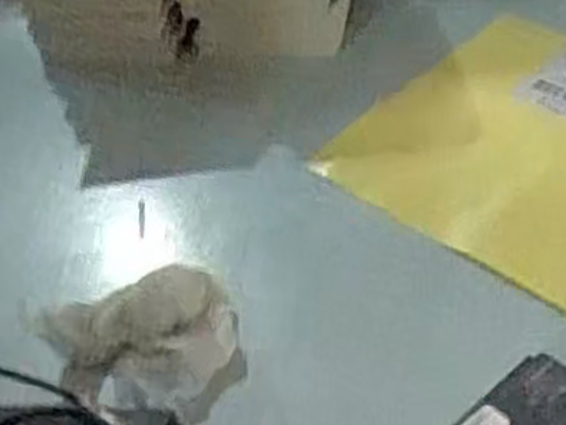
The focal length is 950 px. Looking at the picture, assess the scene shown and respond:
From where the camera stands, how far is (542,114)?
557mm

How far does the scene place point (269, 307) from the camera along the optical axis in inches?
19.15

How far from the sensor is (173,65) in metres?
0.65

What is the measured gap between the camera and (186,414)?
0.45m

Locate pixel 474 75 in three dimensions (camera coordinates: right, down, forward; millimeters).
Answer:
(124, -89, 601)

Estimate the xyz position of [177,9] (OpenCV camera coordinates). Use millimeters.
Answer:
(-71, -137, 638)

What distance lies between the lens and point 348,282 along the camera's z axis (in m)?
0.49

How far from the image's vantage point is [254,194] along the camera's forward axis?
1.768 ft

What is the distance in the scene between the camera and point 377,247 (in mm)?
505

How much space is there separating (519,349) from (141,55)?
1.118ft

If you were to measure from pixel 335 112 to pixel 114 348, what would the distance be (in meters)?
0.26

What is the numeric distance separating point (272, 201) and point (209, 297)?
0.07 meters

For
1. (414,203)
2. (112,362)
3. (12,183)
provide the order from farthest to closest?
(12,183), (414,203), (112,362)

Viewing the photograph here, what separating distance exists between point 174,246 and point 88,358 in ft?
0.25

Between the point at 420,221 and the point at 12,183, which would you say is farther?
the point at 12,183

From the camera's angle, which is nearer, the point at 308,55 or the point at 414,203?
the point at 414,203

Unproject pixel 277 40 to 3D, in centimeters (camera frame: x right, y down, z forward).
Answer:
(-0.4, -11.6, 63.9)

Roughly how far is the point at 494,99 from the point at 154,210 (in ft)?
0.71

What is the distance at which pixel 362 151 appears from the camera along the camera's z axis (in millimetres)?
554

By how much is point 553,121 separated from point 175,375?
0.864 feet

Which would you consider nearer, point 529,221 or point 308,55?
point 529,221

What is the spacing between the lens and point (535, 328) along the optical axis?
44.7cm

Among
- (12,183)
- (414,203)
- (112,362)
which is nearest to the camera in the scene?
(112,362)
